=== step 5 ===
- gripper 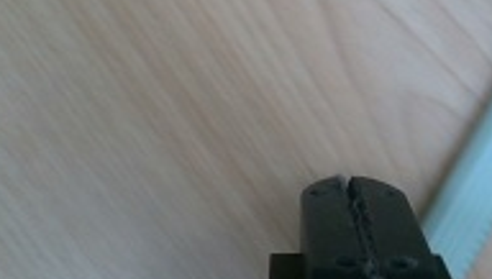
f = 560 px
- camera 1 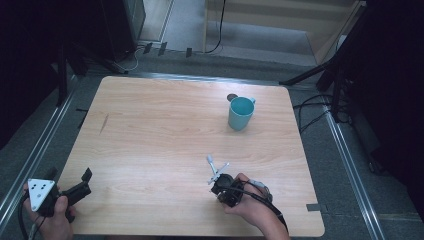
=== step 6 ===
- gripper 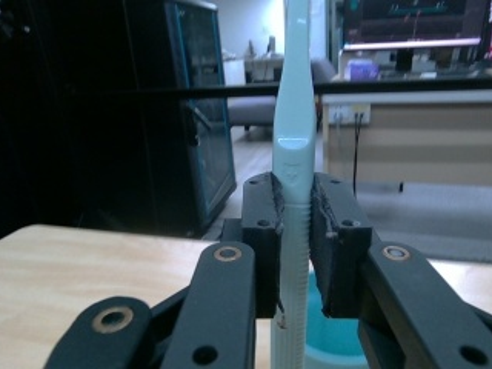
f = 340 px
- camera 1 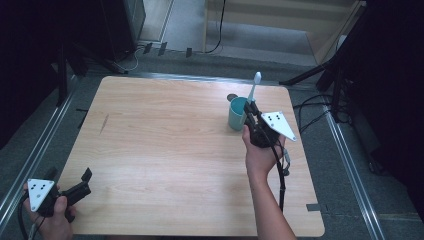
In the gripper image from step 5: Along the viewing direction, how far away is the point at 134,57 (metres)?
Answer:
0.139 metres.
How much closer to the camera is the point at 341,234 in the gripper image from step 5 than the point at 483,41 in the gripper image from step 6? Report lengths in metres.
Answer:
1.432 metres.
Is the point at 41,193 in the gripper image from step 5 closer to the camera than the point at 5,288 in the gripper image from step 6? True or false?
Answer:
True.
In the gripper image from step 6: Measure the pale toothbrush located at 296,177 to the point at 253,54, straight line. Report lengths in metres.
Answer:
4.241 metres.
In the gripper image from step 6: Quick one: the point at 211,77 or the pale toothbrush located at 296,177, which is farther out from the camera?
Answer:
The point at 211,77.
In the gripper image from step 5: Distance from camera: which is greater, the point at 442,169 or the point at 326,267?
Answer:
The point at 442,169.
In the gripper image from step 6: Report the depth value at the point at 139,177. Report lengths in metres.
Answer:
1.468 metres.
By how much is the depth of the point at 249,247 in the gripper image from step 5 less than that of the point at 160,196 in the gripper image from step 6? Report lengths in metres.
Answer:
1.382 metres.
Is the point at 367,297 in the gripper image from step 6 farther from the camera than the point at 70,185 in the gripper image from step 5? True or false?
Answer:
False.
